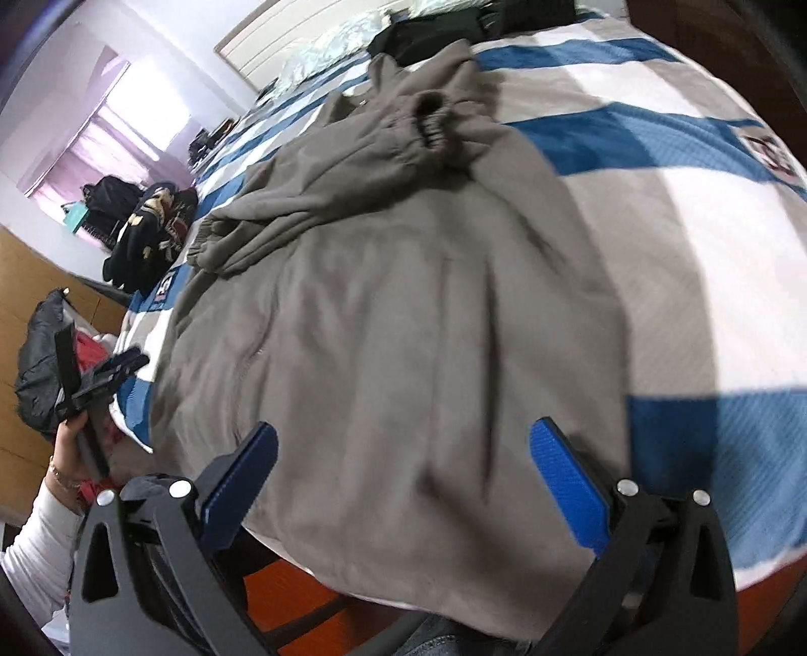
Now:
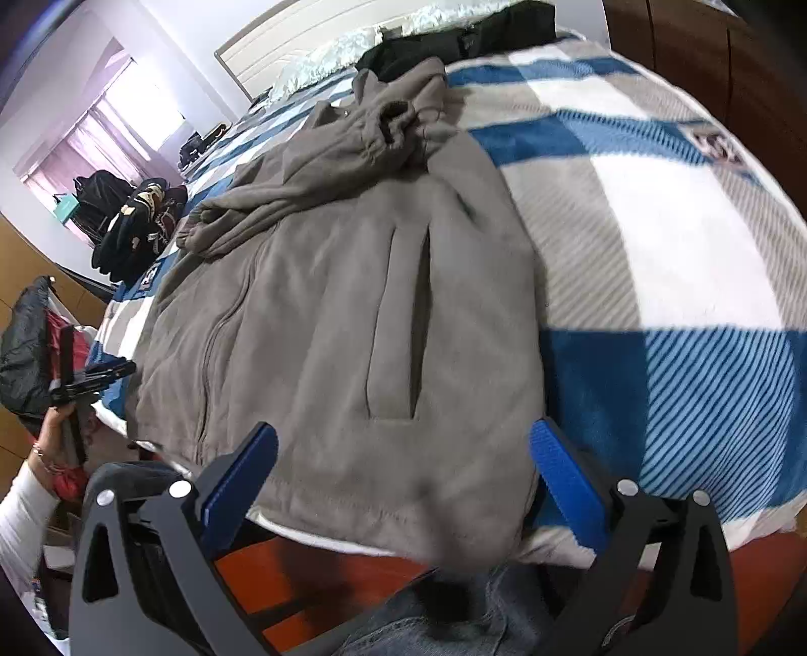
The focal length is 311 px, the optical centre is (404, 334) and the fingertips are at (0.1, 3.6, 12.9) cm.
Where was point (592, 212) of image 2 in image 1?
[671, 245]
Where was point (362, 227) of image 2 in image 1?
[403, 252]
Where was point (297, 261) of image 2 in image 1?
[329, 292]
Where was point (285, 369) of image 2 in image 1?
[328, 430]
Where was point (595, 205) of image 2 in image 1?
[673, 235]
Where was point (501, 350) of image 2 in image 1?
[588, 425]
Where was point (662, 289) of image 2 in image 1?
[741, 344]
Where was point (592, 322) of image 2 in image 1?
[677, 387]
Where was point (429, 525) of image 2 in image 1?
[497, 600]
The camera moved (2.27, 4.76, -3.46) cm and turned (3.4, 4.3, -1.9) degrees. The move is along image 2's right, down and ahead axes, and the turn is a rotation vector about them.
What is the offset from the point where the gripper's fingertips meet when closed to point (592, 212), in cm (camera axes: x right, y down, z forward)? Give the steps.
Same point in image 1: (671, 245)
Lens distortion: large, but it has little effect on this depth
With the camera's turn undone = (671, 245) rotated by (-3.4, -4.3, 1.9) degrees = (632, 277)
Shift in y = 277 - 212 = 65 px
Pixels from centre = 277 - 334 = -57 px
Depth = (focal length · move down - pixels from centre · move ahead) / shift = (311 · 4.76 - (-57) · (-3.46)) / 65 = (1480.36 - 197.22) / 65 = 1283.14 / 65 = 19.7 cm
Right of the camera ≈ 14.8 cm
Down from the camera ≈ -9.6 cm
Offset = (right, down, depth) - fingertips = (14.8, -9.6, 19.7) - (0.1, 3.6, 12.9) = (14.7, -13.2, 6.8) cm
Between the fingers? no
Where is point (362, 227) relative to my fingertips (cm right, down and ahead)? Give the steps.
Same point in image 1: (403, 252)
Lens distortion: too large to triangulate
Depth by eye ≈ 26.3 cm
Right of the camera ≈ -3.7 cm
Down from the camera ≈ -9.5 cm
Offset = (right, down, depth) - fingertips = (-3.7, -9.5, 26.3) - (0.1, 3.6, 12.9) = (-3.8, -13.1, 13.4) cm
Between the fingers? no
